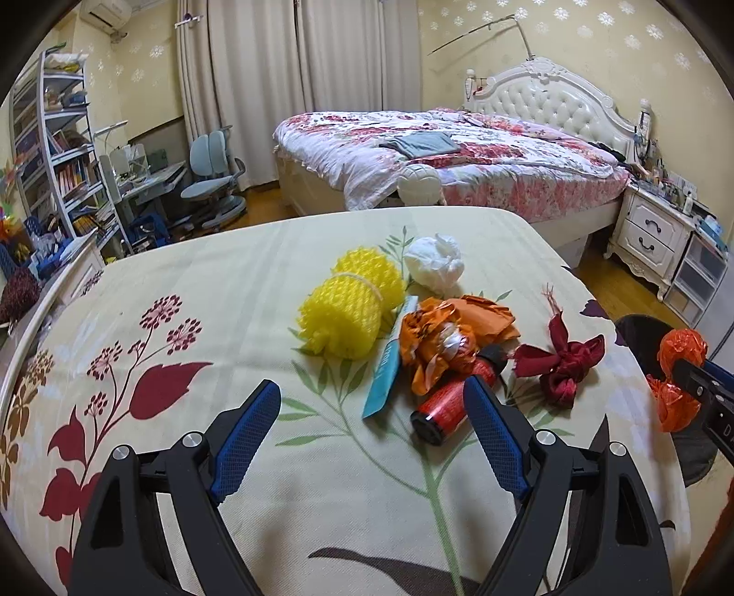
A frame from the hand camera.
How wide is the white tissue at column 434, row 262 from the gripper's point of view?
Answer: Around 4.7 centimeters across.
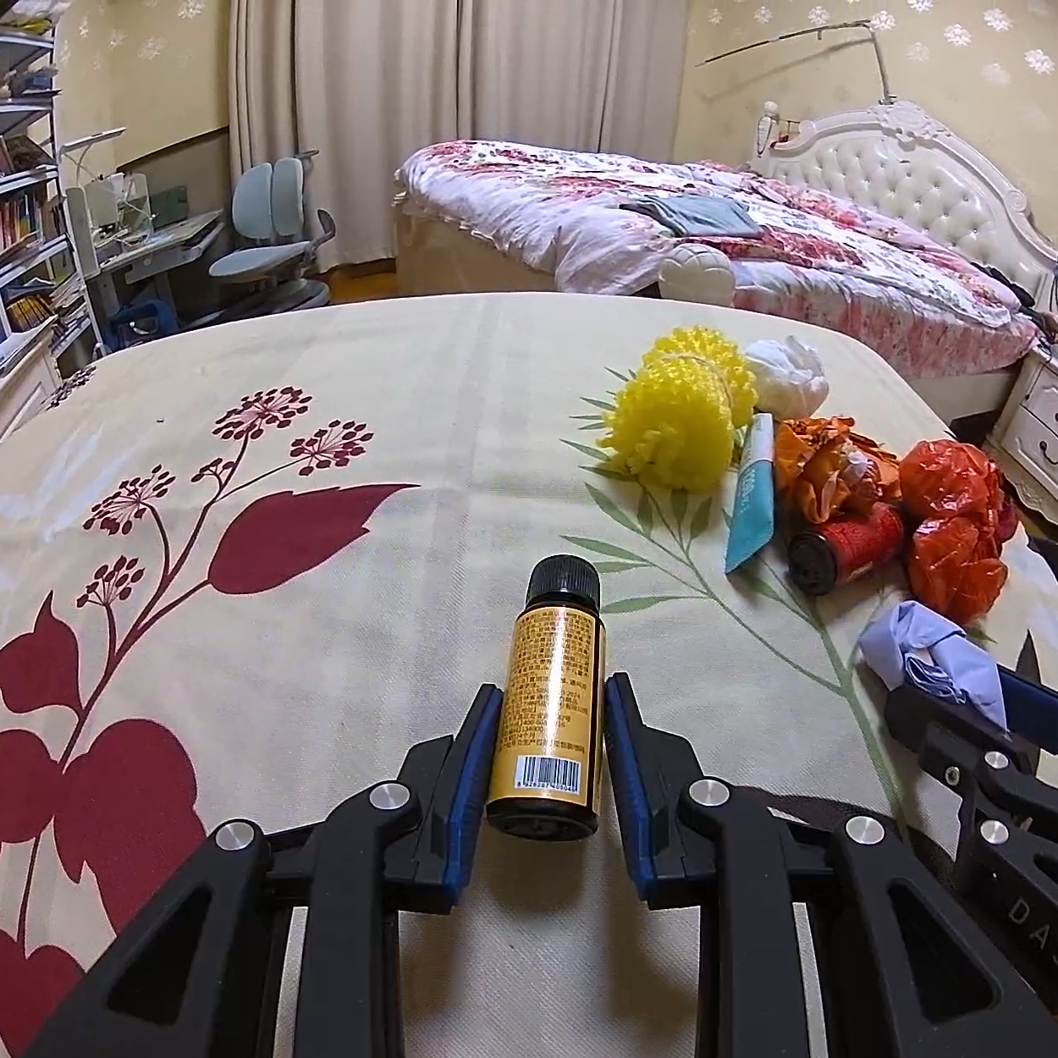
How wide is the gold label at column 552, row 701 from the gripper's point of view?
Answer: Around 2.1 centimeters across.
